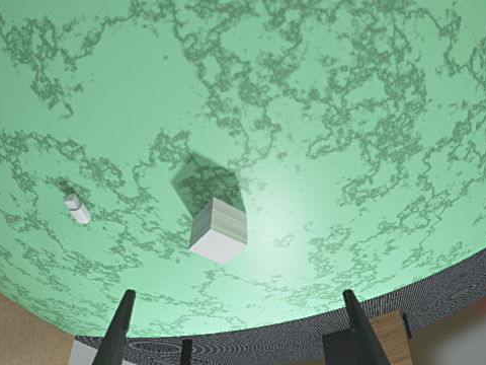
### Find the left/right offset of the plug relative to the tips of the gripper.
19.2 centimetres left.

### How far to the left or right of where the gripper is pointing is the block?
1.5 centimetres left.

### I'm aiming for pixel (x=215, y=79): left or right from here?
Left.

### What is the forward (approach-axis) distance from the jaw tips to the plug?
14.6 centimetres.

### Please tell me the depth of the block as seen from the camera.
26.0 centimetres.

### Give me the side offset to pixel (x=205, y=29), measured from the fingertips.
2.5 centimetres left.

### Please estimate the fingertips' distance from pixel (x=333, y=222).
23.0 centimetres.

